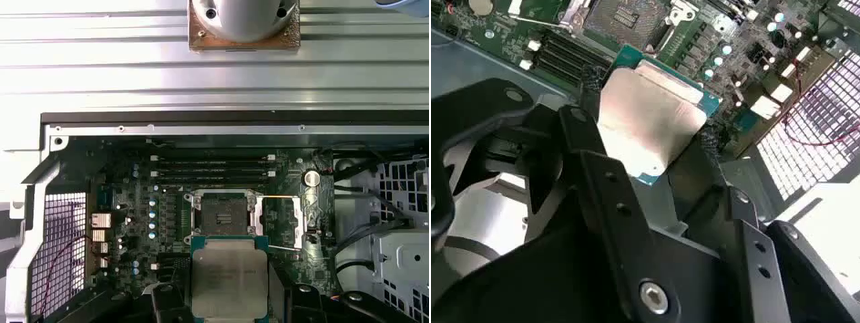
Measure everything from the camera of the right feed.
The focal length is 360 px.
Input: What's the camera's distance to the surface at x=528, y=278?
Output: 6.2 cm
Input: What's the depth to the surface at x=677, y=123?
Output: 15.3 cm
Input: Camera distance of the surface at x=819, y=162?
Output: 27.9 cm
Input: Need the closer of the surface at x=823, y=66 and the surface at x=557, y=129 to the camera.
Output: The surface at x=557, y=129
